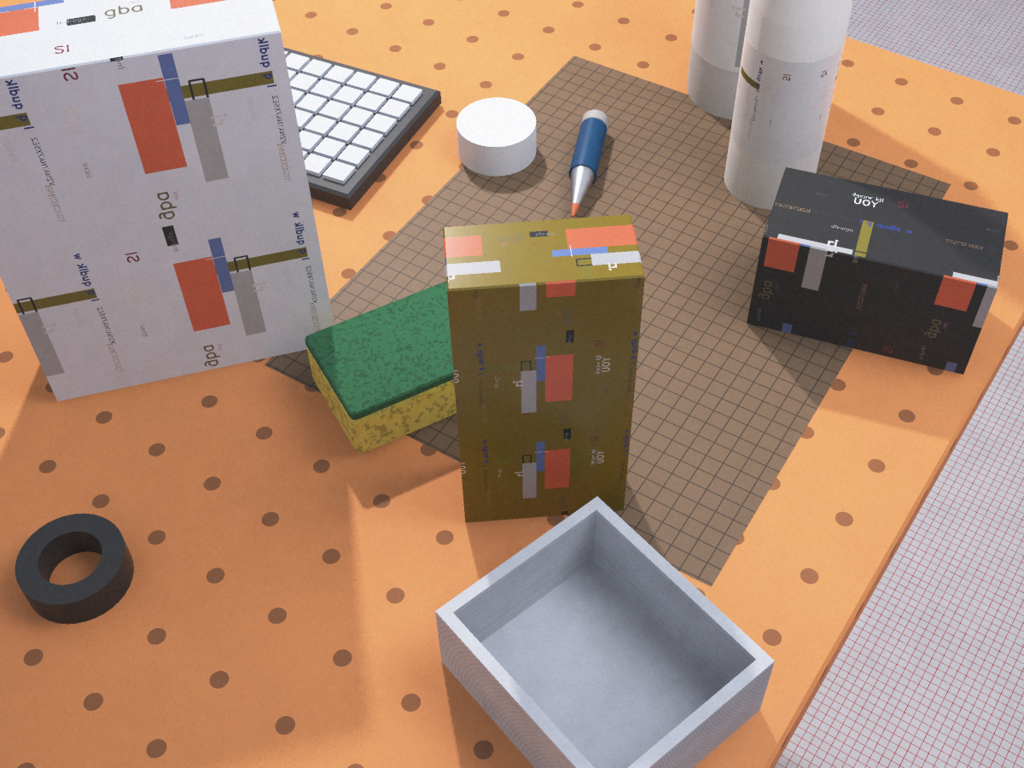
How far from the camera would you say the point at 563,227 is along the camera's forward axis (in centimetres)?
54.9

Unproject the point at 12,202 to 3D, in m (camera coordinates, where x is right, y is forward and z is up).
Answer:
(-0.248, 0.610, 0.090)

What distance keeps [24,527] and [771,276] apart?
44.0 centimetres

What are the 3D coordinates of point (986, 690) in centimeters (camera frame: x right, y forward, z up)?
(62.1, 160.8, -40.1)

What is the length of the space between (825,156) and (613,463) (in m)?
0.343

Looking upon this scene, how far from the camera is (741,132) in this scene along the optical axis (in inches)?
31.08

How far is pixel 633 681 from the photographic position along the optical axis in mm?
593

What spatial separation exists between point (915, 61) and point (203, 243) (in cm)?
56.4

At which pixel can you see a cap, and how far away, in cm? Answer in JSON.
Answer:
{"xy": [497, 136], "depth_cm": 83.3}

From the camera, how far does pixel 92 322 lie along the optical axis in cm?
68.0

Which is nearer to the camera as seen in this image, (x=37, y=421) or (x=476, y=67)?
(x=37, y=421)

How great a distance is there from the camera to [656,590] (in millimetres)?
596

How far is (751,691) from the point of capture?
0.554 metres

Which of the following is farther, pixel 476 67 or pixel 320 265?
pixel 476 67

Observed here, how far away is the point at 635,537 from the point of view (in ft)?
1.945

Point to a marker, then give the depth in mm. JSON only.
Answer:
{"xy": [587, 155], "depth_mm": 828}

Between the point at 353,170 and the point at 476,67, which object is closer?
the point at 353,170

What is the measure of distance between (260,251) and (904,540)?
1327 millimetres

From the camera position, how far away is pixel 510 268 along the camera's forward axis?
533 millimetres
